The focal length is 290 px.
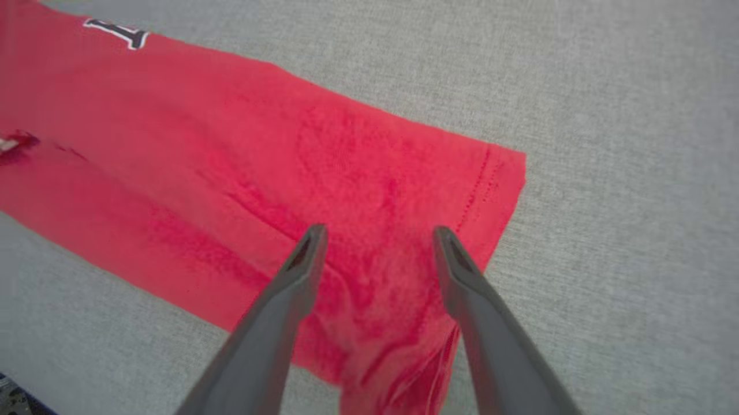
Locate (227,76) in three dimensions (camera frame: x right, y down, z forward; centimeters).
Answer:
(-7.8, -7.2, 15.7)

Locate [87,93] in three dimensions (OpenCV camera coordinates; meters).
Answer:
(-0.168, -0.068, 0.163)

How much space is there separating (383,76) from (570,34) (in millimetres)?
105

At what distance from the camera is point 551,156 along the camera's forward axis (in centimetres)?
13.2

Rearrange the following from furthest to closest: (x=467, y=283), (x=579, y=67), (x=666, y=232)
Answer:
(x=579, y=67) → (x=666, y=232) → (x=467, y=283)

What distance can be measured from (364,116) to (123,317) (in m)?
0.160

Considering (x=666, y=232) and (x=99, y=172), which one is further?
(x=99, y=172)

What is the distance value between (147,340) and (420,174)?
156 mm

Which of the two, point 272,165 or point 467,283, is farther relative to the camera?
point 272,165

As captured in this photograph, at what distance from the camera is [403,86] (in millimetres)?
149

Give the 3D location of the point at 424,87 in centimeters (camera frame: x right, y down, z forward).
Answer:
(2.9, -6.2, 14.7)

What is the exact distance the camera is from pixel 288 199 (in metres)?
0.139

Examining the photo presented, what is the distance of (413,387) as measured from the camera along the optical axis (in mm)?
113

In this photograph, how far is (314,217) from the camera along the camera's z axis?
0.134 metres

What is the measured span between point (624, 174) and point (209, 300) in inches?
8.04

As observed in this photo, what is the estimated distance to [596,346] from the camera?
11.1 centimetres

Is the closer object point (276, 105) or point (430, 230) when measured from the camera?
point (430, 230)

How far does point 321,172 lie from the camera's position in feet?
0.459

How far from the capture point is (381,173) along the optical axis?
136 millimetres

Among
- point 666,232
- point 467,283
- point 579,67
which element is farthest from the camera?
point 579,67

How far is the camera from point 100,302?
0.144m

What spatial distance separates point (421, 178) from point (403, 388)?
8.9 centimetres

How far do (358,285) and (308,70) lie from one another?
118 millimetres
